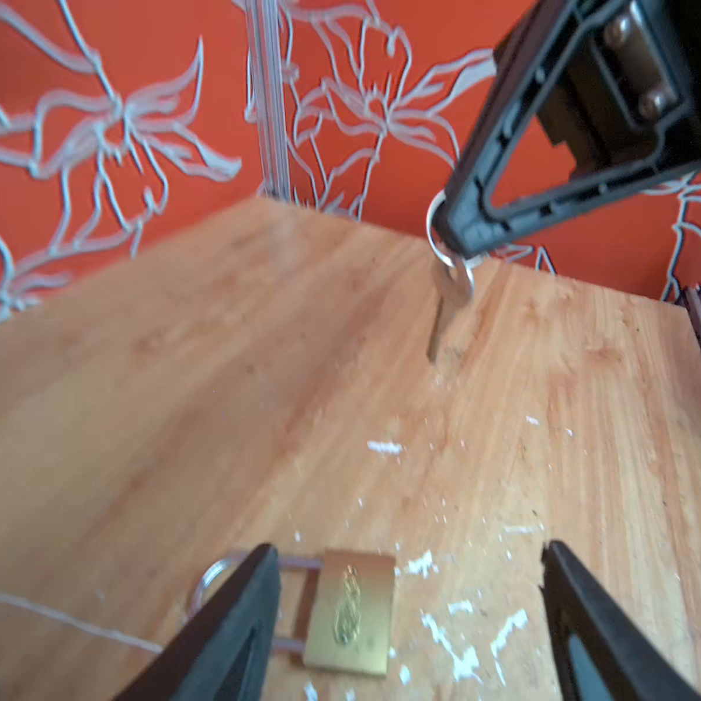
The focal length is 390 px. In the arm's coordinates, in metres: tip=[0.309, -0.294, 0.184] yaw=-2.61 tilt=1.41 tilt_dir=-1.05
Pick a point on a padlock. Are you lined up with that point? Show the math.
Padlock: at (351, 612)
Spot straight below the gripper: below the picture
Error right in the picture ≈ -0.020 m
Error up in the picture ≈ 0.050 m
Picture right, in the arm's axes = (cos(yaw), sin(yaw)) = (cos(-2.61), sin(-2.61)) = (-0.862, -0.507)
Picture up, in the arm's axes = (-sin(yaw), cos(yaw)) = (0.507, -0.862)
Move = error right × picture right + error up × picture up = -0.020 × (-0.862, -0.507) + 0.050 × (0.507, -0.862) = (0.043, -0.033) m
Goal = tip + move = (0.309, -0.294) + (0.043, -0.033) = (0.352, -0.327) m
Distance to move = √(0.043² + (-0.033)²) = 0.054 m
Lined up (within 0.02 m)? 0.054 ≥ 0.02, so no
